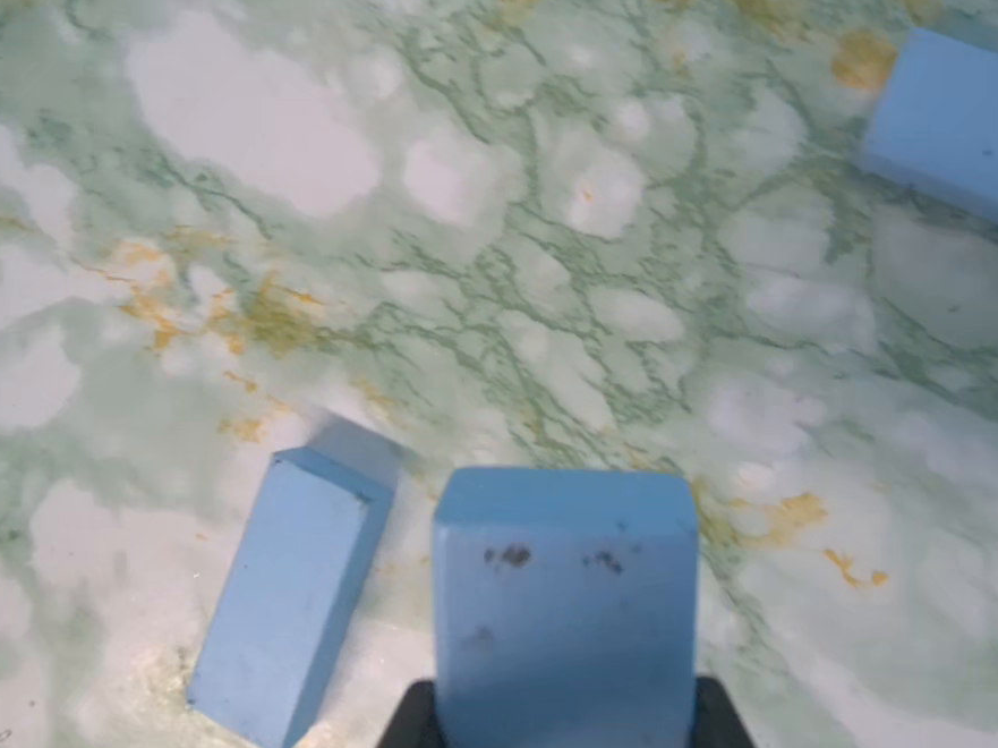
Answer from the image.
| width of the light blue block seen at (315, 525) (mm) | 30 |
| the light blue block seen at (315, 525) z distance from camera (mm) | 178 |
